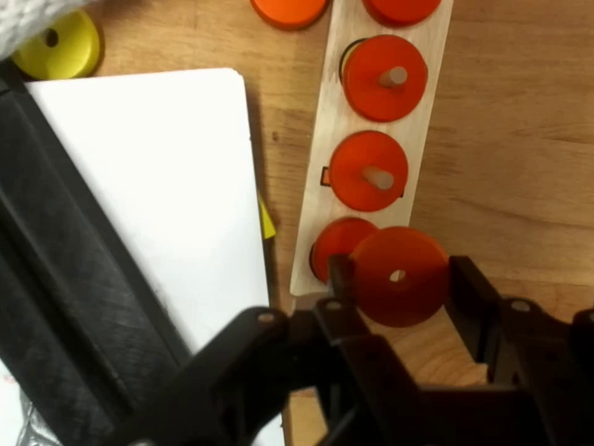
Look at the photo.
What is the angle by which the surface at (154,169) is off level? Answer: 1°
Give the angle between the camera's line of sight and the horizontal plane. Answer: 78°
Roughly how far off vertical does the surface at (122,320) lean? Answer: 89°
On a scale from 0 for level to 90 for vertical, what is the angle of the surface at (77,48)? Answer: 2°
